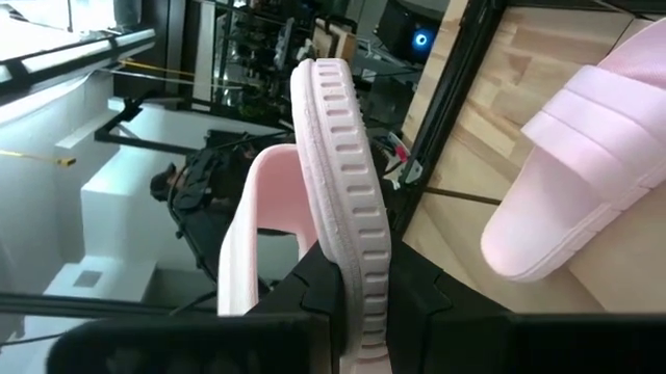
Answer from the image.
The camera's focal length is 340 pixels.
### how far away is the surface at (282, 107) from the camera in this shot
It's about 96.1 inches away.

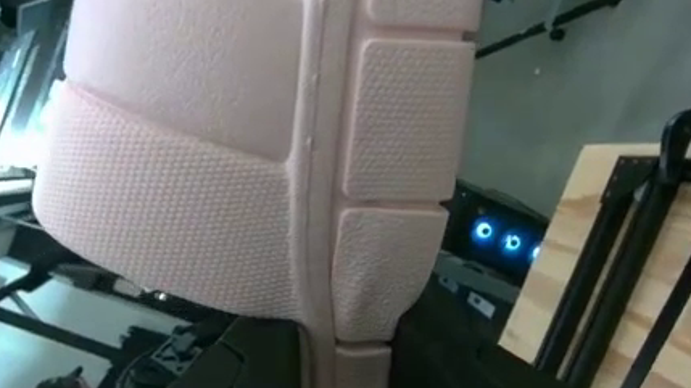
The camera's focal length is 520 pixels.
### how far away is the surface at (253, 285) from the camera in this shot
It's about 3.2 inches away.

